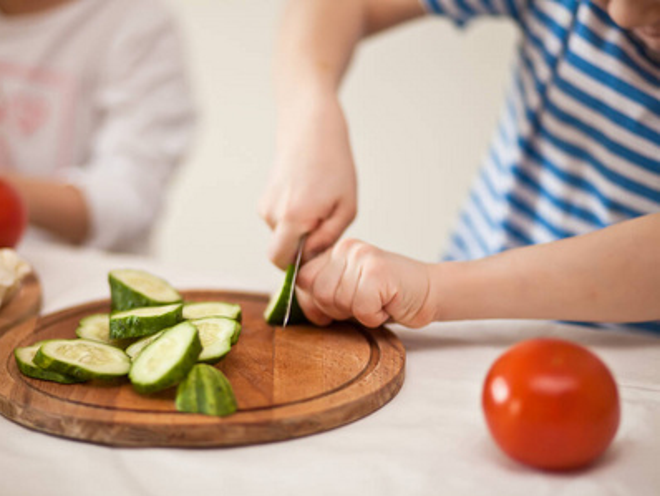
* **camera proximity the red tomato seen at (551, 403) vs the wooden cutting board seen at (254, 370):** red tomato
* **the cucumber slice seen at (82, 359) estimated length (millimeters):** 59
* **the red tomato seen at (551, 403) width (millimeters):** 77
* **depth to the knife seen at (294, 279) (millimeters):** 829
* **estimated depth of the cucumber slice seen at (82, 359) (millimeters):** 727
